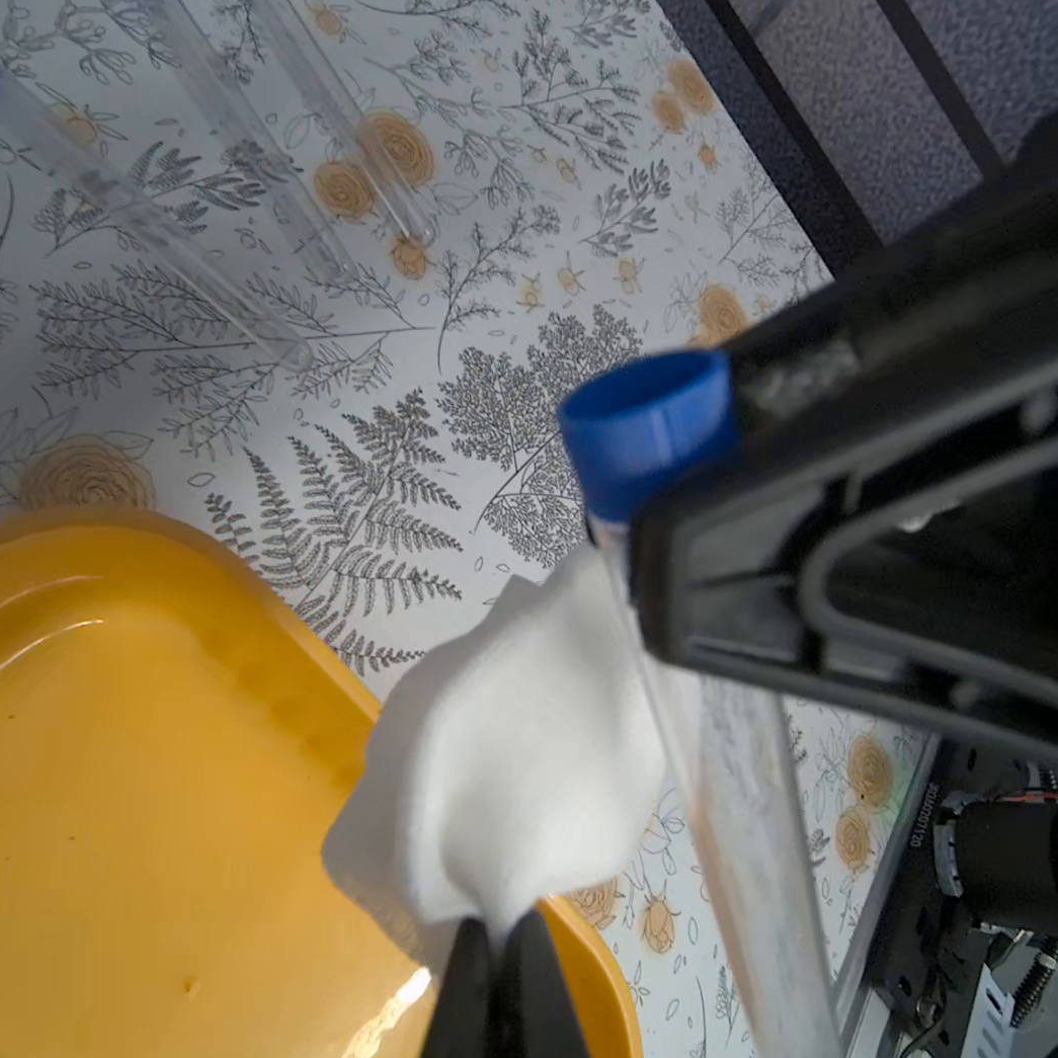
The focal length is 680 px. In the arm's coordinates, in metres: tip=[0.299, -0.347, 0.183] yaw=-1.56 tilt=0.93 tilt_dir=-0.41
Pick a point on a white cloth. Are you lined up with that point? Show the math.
White cloth: pixel (505, 795)
Spot straight below the gripper: (261, 872)
Offset right in the image ≈ -0.002 m
Offset up in the image ≈ 0.018 m
Image right, in the arm's axes = (cos(yaw), sin(yaw)) = (cos(-1.56), sin(-1.56)) = (0.011, -1.000)
Image up, in the arm's axes = (-sin(yaw), cos(yaw)) = (1.000, 0.011)
Move = offset right · image right + offset up · image up = -0.002 · (0.011, -1.000) + 0.018 · (1.000, 0.011) = (0.018, 0.002) m
Goal = tip + move = (0.299, -0.347) + (0.018, 0.002) = (0.317, -0.345) m
Length of the move = √(0.018² + 0.002²) = 0.018 m
Lined up (within 0.02 m)? 0.018 < 0.02, so yes
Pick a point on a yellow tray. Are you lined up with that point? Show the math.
Yellow tray: pixel (26, 787)
Spot straight below the gripper: (261, 872)
Offset right in the image ≈ -0.071 m
Offset up in the image ≈ 0.024 m
Image right, in the arm's axes = (cos(yaw), sin(yaw)) = (cos(-1.56), sin(-1.56)) = (0.011, -1.000)
Image up, in the arm's axes = (-sin(yaw), cos(yaw)) = (1.000, 0.011)
Move = offset right · image right + offset up · image up = -0.071 · (0.011, -1.000) + 0.024 · (1.000, 0.011) = (0.023, 0.071) m
Goal = tip + move = (0.299, -0.347) + (0.023, 0.071) = (0.322, -0.276) m
Length of the move = √(0.023² + 0.071²) = 0.075 m
Lined up (within 0.02 m)? 0.075 ≥ 0.02, so no
